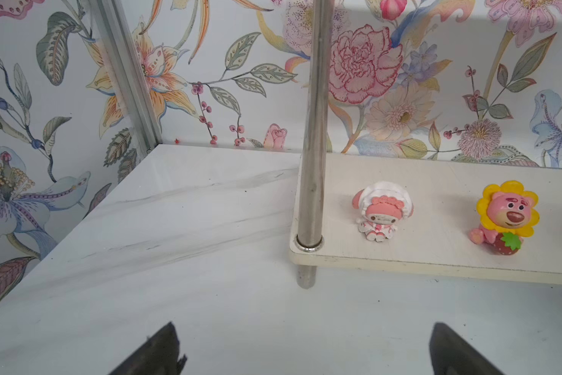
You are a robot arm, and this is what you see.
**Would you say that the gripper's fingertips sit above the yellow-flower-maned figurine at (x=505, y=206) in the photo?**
no

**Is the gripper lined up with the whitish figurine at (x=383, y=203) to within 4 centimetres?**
no

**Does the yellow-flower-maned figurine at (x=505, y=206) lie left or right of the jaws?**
right

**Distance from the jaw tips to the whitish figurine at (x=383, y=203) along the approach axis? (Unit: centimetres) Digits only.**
15.1

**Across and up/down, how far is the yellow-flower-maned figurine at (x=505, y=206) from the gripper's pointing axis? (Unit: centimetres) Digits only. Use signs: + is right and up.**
(19.5, -3.5)

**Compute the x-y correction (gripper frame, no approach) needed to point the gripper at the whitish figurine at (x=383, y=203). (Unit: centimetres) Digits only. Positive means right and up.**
(7.4, -3.0)

